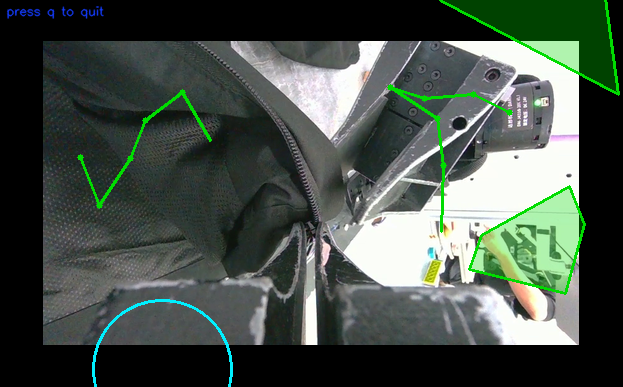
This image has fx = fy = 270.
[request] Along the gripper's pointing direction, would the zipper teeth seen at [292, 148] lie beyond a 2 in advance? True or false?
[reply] false
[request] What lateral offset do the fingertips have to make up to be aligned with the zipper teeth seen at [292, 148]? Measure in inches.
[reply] 0.3 in to the left
